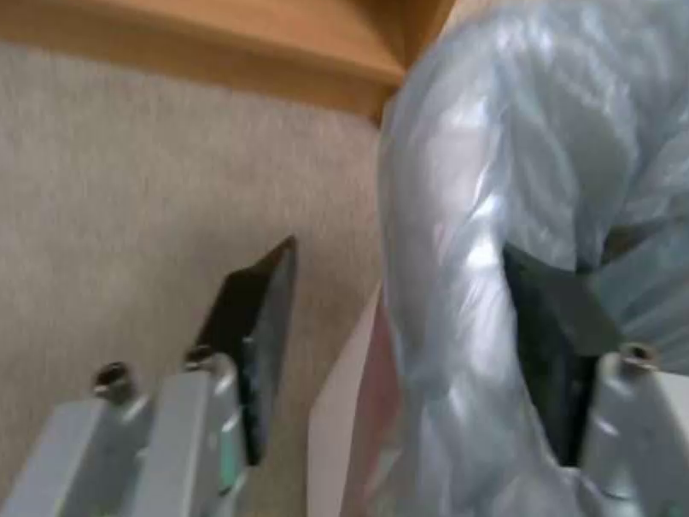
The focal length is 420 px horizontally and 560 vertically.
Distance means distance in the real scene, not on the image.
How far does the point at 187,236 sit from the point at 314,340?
127 mm

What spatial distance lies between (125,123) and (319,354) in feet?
0.751

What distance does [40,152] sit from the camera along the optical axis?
1.117 feet

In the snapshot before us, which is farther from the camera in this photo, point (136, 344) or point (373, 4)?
point (373, 4)

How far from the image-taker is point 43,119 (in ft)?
1.147

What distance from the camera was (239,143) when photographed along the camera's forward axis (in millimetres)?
399

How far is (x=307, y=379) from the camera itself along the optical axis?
1.152 ft

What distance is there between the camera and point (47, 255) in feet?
1.042

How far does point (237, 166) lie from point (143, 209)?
87 millimetres

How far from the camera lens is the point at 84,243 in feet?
1.078

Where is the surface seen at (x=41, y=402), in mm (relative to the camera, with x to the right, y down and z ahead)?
(-207, 74, 288)

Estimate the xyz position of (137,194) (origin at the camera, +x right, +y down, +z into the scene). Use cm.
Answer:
(-17.4, -4.0, 35.5)

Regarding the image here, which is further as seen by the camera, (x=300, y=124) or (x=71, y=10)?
(x=300, y=124)

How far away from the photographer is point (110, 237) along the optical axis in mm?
336

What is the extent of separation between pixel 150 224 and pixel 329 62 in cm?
18.9

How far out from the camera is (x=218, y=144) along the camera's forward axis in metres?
0.392

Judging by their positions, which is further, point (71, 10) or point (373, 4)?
point (373, 4)

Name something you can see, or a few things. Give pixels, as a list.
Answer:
- can wall [341,433]
